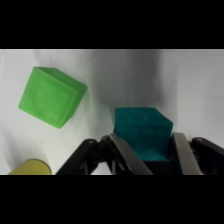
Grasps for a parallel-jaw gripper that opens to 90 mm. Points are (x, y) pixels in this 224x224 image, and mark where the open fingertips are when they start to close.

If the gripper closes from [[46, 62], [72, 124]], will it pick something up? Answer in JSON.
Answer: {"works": true}

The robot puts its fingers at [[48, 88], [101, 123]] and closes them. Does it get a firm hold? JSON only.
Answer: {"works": false, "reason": "finger_hits_object"}

